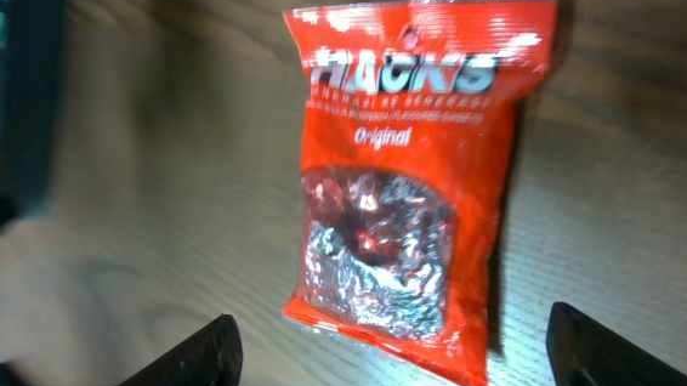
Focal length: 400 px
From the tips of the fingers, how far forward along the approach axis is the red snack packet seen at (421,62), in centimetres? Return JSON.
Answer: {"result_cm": 10.1}
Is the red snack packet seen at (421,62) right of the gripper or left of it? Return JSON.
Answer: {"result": "right"}
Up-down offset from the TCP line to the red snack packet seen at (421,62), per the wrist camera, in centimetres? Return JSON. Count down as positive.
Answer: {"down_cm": -5.5}
